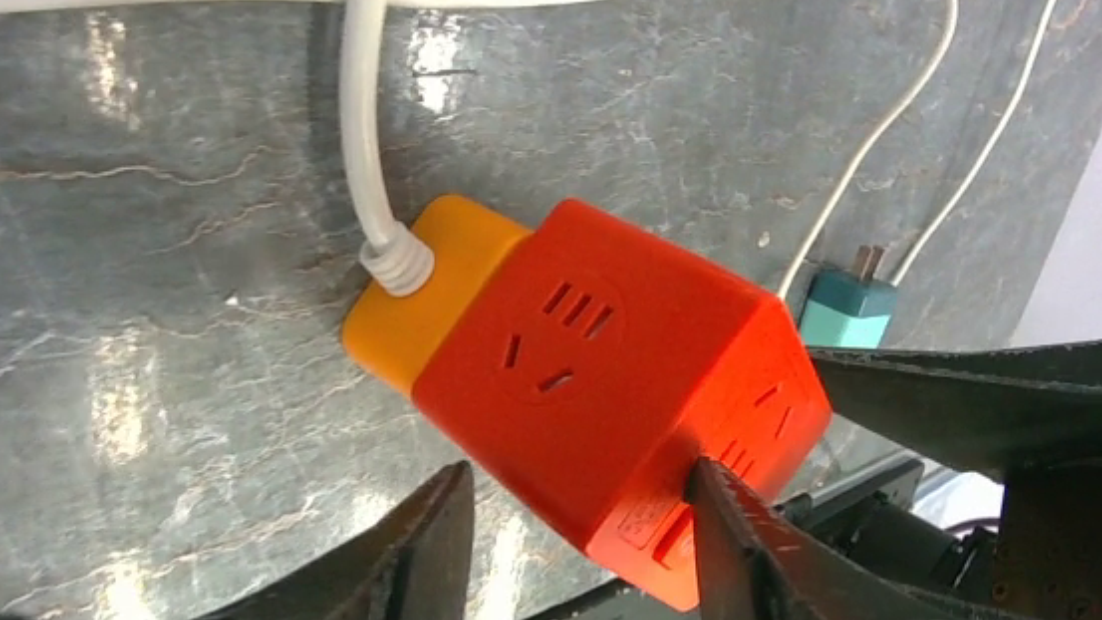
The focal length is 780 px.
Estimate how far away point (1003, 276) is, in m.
0.575
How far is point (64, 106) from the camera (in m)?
0.131
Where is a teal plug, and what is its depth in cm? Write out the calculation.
Location: (849, 306)
Opposite edges: (808, 298), (895, 298)
Span in pixels = 895 - 808 = 87 px
Physical span ≈ 4.1 cm
Depth = focal length × physical span / span in pixels = 780 × 4.1 / 87 = 36.8 cm
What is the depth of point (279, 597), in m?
0.084
